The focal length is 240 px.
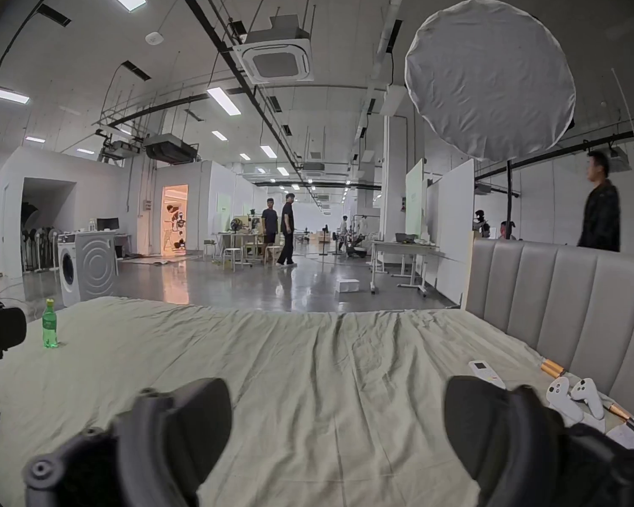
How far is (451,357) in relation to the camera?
0.565 metres

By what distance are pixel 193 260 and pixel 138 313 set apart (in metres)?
5.838

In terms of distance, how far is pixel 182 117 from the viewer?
5969 millimetres

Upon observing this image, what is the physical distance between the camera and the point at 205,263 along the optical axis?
227.70 inches

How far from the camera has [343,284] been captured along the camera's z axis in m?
3.341

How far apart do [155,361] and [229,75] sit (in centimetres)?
547.5

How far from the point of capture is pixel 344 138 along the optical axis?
7.504 m

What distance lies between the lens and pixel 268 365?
55.9cm

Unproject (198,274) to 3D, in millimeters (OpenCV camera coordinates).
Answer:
(-2387, 389, 4495)

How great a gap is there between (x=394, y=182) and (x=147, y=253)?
24.693 feet

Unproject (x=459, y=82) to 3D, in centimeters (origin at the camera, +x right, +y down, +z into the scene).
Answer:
(63.4, -82.2, 81.0)

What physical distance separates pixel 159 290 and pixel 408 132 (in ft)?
21.903

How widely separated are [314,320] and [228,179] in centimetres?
777.2

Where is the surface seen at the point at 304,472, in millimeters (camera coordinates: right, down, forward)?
(-27, 312, 248)

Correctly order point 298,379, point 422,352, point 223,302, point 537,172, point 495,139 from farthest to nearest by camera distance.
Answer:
point 537,172
point 223,302
point 495,139
point 422,352
point 298,379

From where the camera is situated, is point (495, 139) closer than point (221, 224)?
Yes

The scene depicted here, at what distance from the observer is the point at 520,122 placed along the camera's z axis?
0.730 m

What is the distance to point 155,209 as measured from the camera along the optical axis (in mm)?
6621

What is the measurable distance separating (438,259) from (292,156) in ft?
21.064

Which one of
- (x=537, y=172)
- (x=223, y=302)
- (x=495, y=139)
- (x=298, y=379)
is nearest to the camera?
(x=298, y=379)

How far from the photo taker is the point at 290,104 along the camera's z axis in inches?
252.35

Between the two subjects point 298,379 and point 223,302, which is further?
point 223,302
